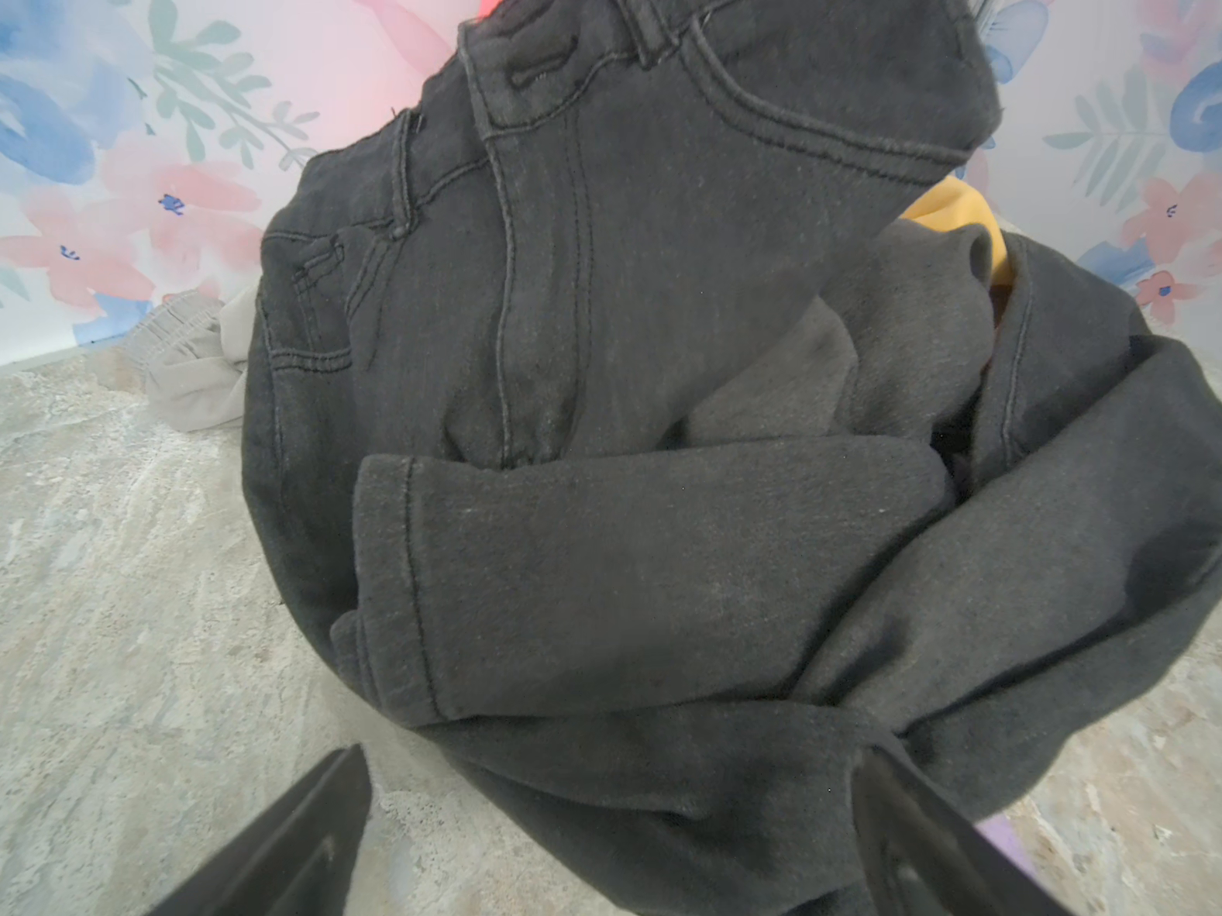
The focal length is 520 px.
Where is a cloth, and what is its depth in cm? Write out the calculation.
Pixel: (188, 343)
Edges: (186, 292), (212, 425)
Apparent size = sqrt((212 - 186)^2 + (425 - 292)^2) = 136 px
Physical size: about 8.0 cm
Distance = focal length * physical size / apparent size = 520 * 8.0 / 136 = 30.6 cm
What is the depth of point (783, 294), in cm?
16.2
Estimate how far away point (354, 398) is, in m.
0.200
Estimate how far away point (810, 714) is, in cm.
14.5
